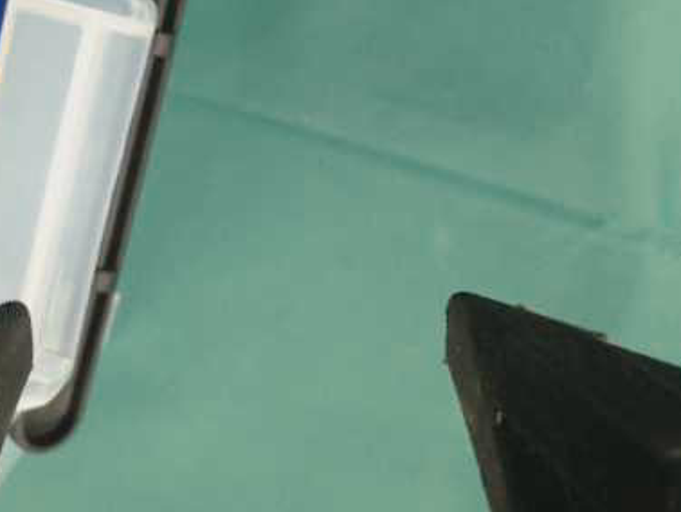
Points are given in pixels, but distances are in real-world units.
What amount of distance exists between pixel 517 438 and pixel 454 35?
260mm

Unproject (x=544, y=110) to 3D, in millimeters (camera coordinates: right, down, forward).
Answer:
(65, -46, 383)

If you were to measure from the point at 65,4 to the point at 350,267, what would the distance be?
0.20m

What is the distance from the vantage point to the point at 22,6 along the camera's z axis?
0.701ft

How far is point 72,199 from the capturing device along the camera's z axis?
0.23m

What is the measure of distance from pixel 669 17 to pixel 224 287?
0.546 feet

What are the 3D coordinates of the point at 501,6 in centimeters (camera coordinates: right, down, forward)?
(5.1, -7.9, 37.7)

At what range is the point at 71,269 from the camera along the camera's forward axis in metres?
0.23

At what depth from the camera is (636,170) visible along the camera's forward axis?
0.39 meters

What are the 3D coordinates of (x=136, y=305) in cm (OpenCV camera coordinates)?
(-7.0, 1.7, 39.8)

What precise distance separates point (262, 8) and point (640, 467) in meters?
0.30

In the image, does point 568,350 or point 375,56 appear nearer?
point 568,350

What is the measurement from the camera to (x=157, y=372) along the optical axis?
1.321 ft

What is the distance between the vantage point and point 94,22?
216 millimetres

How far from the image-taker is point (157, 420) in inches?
15.97

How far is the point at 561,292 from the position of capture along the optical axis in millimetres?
394

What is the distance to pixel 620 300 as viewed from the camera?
39.4cm

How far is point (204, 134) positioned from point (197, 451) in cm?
11.1

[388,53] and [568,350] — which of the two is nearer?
[568,350]
